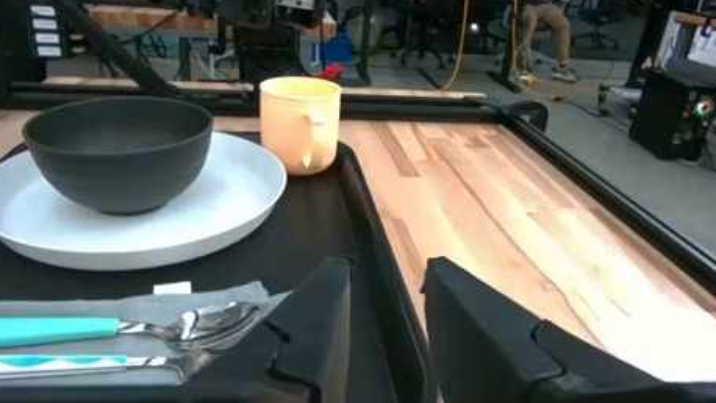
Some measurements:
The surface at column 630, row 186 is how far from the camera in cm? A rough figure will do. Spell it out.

two hundred sixty-seven centimetres

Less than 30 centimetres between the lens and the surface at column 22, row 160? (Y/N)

N

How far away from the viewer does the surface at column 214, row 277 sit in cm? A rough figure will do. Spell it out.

thirty-seven centimetres

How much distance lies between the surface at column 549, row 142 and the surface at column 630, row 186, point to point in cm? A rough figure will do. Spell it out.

two hundred thirty-one centimetres

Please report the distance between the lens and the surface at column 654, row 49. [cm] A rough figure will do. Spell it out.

three hundred sixty-three centimetres

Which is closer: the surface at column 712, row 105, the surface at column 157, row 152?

the surface at column 157, row 152

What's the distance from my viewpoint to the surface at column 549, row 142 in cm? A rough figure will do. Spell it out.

sixty-seven centimetres

